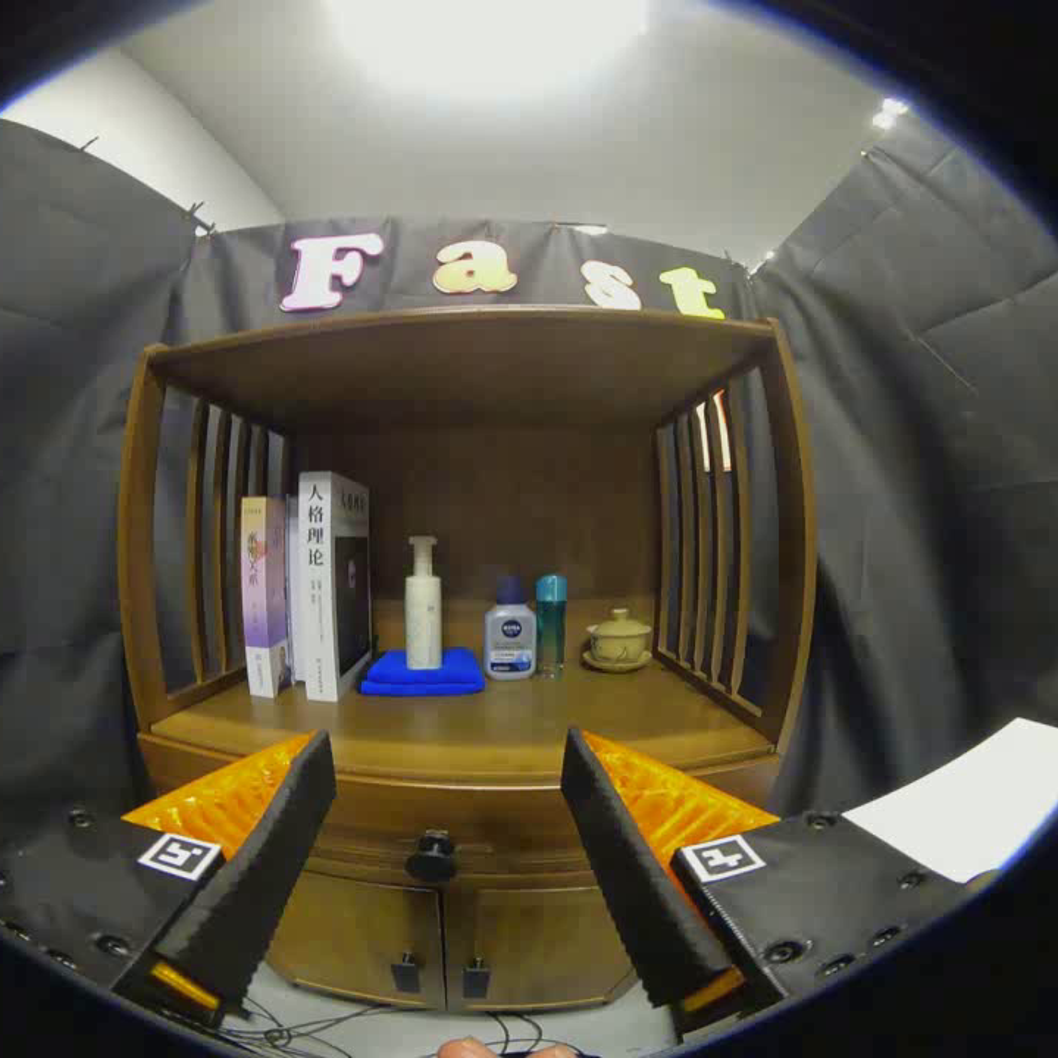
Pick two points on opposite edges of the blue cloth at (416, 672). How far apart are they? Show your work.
Actual size ≈ 12.5 cm
Edges: (366, 674), (480, 671)
Size in the image = sqrt((480 - 366)^2 + (674 - 671)^2) = 114 px
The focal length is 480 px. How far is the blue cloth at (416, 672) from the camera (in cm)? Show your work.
Depth = focal length * actual size / size in the image = 480 * 12.5 / 114 = 52.6 cm
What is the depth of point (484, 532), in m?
0.66
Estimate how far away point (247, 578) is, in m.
0.46
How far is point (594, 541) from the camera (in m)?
0.65
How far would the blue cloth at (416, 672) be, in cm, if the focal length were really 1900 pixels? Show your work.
Depth = focal length * actual size / size in the image = 1900 * 12.5 / 114 = 208.3 cm
